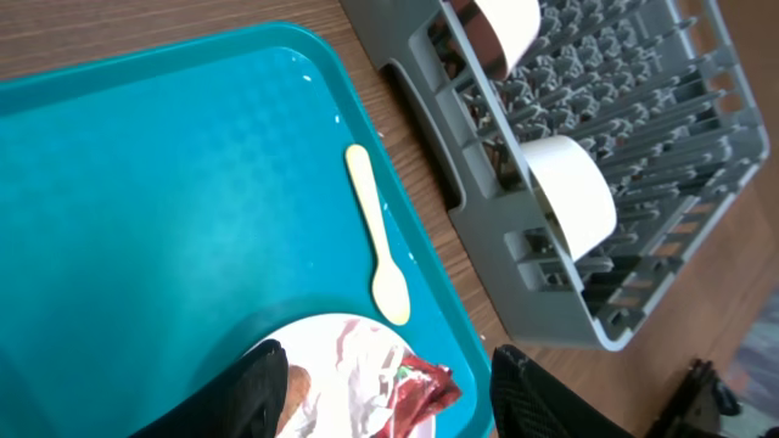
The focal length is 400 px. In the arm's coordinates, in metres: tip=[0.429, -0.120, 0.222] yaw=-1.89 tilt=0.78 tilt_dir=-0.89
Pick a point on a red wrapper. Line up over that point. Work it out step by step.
Red wrapper: at (426, 393)
Going straight down, the gripper lands at: (245, 311)
Offset right in the image ≈ 0.132 m
Offset up in the image ≈ -0.064 m
Image right, in the arm's axes = (cos(yaw), sin(yaw)) = (cos(-1.89), sin(-1.89)) = (-0.314, -0.949)
Image up, in the arm's axes = (-sin(yaw), cos(yaw)) = (0.949, -0.314)
Move = offset right × image right + offset up × image up = 0.132 × (-0.314, -0.949) + (-0.064) × (0.949, -0.314) = (-0.102, -0.105) m
Goal = tip + move = (0.429, -0.120) + (-0.102, -0.105) = (0.327, -0.225) m
Distance to move = √((-0.102)² + (-0.105)²) = 0.146 m
Lined up already (within 0.02 m)? 0.146 ≥ 0.02, so no
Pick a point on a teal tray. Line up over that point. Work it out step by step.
Teal tray: at (185, 241)
Going straight down, the gripper lands at: (245, 311)
Offset right in the image ≈ -0.044 m
Offset up in the image ≈ 0.048 m
Image right, in the arm's axes = (cos(yaw), sin(yaw)) = (cos(-1.89), sin(-1.89)) = (-0.314, -0.949)
Image up, in the arm's axes = (-sin(yaw), cos(yaw)) = (0.949, -0.314)
Move = offset right × image right + offset up × image up = -0.044 × (-0.314, -0.949) + 0.048 × (0.949, -0.314) = (0.059, 0.027) m
Goal = tip + move = (0.429, -0.120) + (0.059, 0.027) = (0.488, -0.093) m
Distance to move = √(0.059² + 0.027²) = 0.065 m
Lined up already (within 0.02 m)? 0.065 ≥ 0.02, so no
